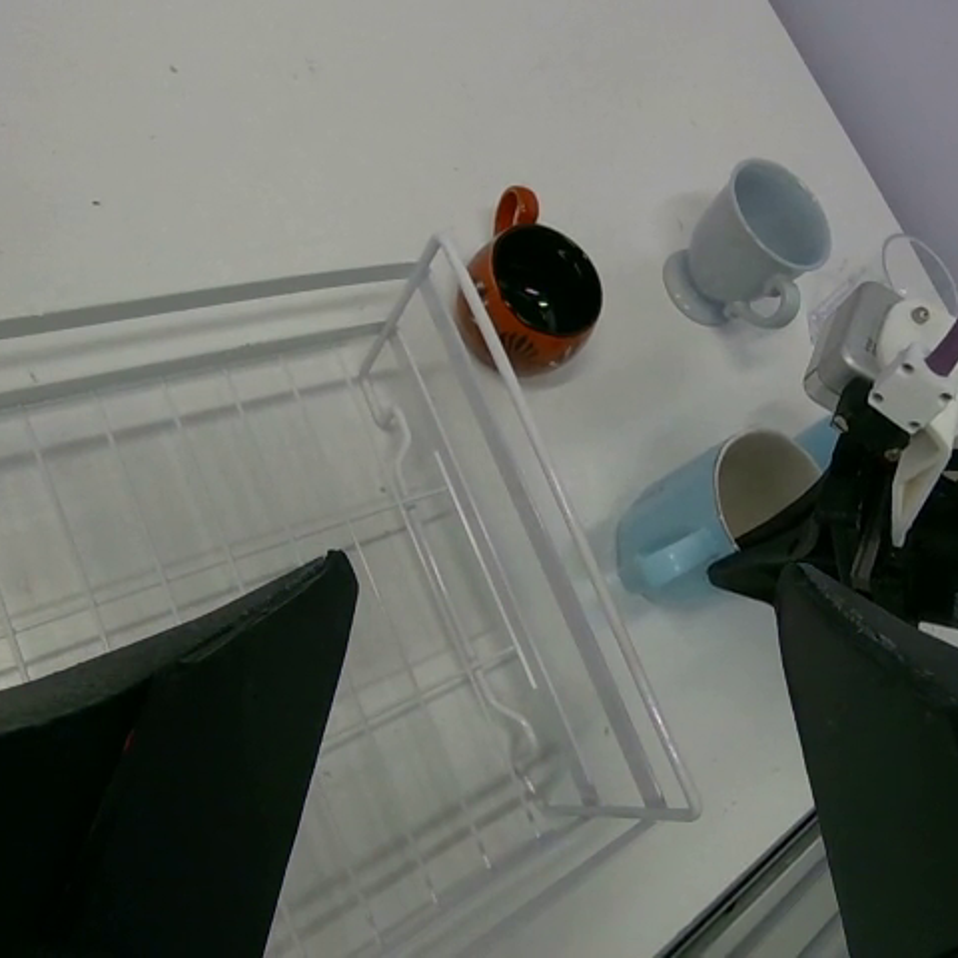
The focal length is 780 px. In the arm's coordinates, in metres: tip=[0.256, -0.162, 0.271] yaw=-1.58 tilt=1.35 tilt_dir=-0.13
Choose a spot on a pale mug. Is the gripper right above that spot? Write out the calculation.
Pale mug: pixel (753, 240)
Where the gripper would land: (307, 732)
Error right in the picture ~ 0.203 m
Error up in the picture ~ 0.304 m
Picture right, in the arm's axes = (cos(yaw), sin(yaw)) = (cos(-1.58), sin(-1.58)) = (-0.009, -1.000)
Picture up, in the arm's axes = (-sin(yaw), cos(yaw)) = (1.000, -0.009)
Move = error right * picture right + error up * picture up = 0.203 * (-0.009, -1.000) + 0.304 * (1.000, -0.009) = (0.302, -0.206) m
Goal = tip + move = (0.256, -0.162) + (0.302, -0.206) = (0.558, -0.368) m
Distance to move = sqrt(0.302**2 + (-0.206)**2) = 0.366 m
Lined up (within 0.02 m)? 0.366 >= 0.02, so no
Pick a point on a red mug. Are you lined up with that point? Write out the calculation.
Red mug: pixel (533, 300)
Where the gripper would land: (307, 732)
Error right in the picture ~ 0.089 m
Error up in the picture ~ 0.264 m
Picture right, in the arm's axes = (cos(yaw), sin(yaw)) = (cos(-1.58), sin(-1.58)) = (-0.009, -1.000)
Picture up, in the arm's axes = (-sin(yaw), cos(yaw)) = (1.000, -0.009)
Move = error right * picture right + error up * picture up = 0.089 * (-0.009, -1.000) + 0.264 * (1.000, -0.009) = (0.263, -0.091) m
Goal = tip + move = (0.256, -0.162) + (0.263, -0.091) = (0.519, -0.253) m
Distance to move = sqrt(0.263**2 + (-0.091)**2) = 0.278 m
Lined up (within 0.02 m)? 0.278 >= 0.02, so no
